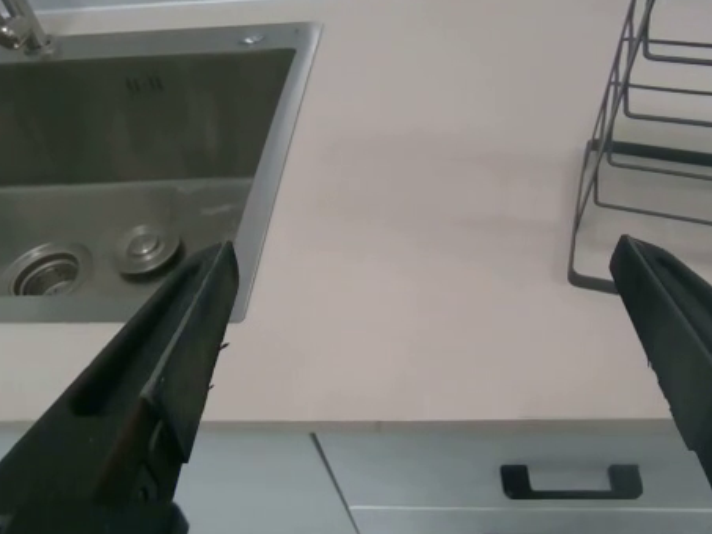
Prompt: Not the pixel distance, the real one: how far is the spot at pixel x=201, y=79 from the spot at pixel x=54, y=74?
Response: Approx. 16.7 cm

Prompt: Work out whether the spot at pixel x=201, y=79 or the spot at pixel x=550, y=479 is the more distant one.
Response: The spot at pixel x=201, y=79

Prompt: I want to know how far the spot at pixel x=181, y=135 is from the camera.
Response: Approx. 63.8 cm

